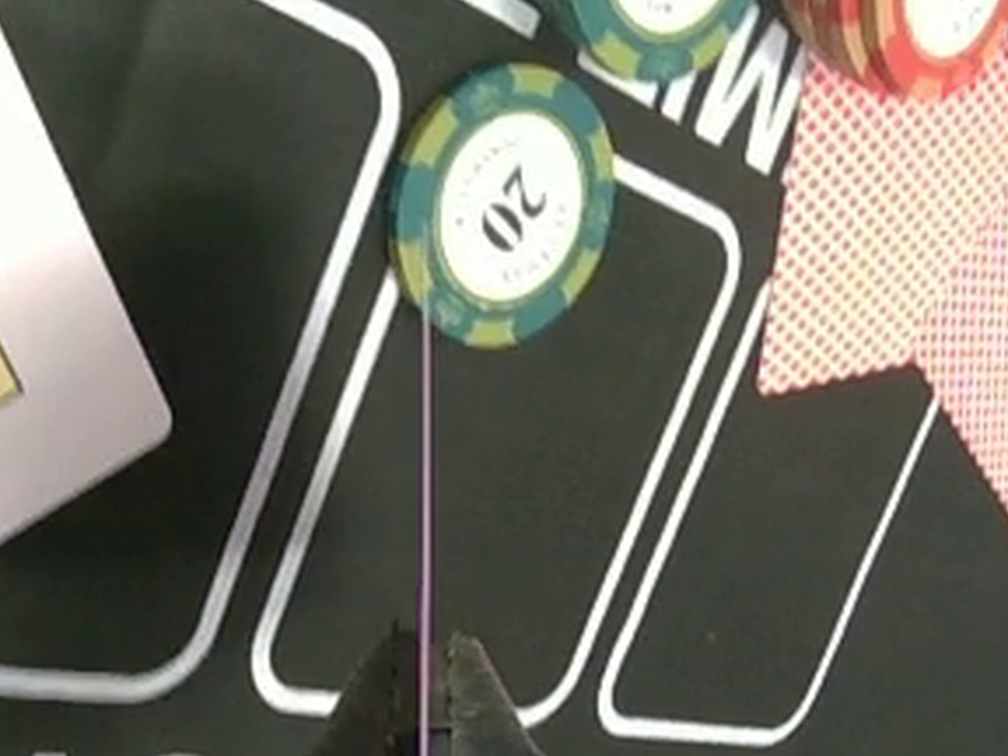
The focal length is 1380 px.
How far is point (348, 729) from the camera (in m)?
0.113
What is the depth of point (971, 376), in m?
0.293
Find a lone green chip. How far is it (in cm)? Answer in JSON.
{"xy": [502, 194], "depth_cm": 19.4}
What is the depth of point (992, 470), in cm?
31.3
